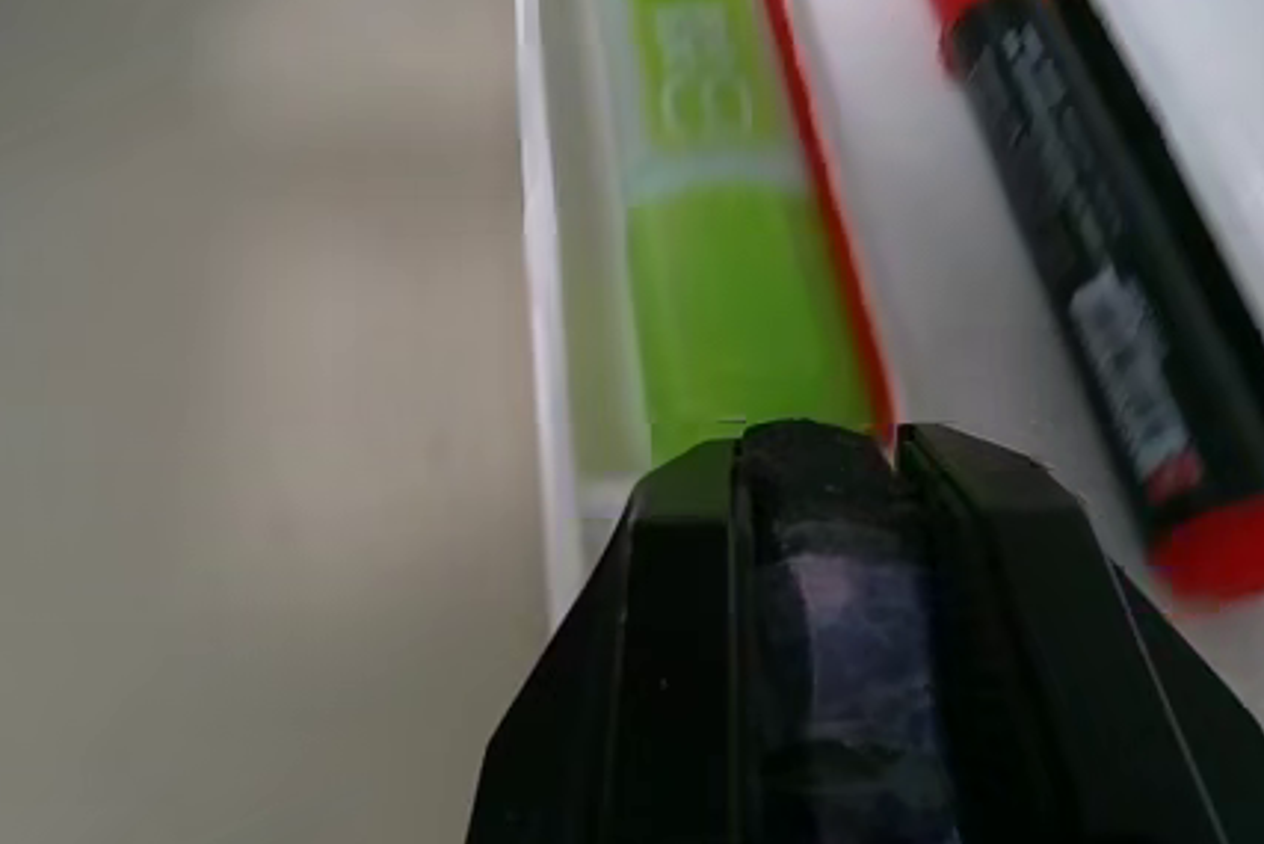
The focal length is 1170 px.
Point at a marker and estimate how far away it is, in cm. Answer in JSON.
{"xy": [1229, 531], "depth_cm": 12.9}
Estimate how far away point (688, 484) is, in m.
0.08
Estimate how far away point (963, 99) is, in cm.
19.2
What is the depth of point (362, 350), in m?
0.17
